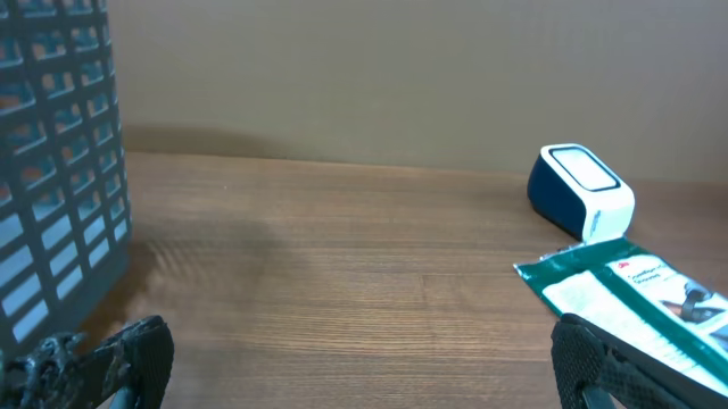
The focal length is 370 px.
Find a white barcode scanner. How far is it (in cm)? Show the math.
Location: (580, 192)
Edge pixels: (535, 163), (629, 225)
Apparent span = sqrt((629 - 535)**2 + (225 - 163)**2) = 113 px
True span ~ 13.9 cm
Depth = focal length * true span / apparent span = 370 * 13.9 / 113 = 45.5 cm
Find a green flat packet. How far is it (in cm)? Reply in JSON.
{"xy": [637, 297], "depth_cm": 33.5}
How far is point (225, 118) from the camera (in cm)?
59.0
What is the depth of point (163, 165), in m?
0.57
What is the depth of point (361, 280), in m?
0.37
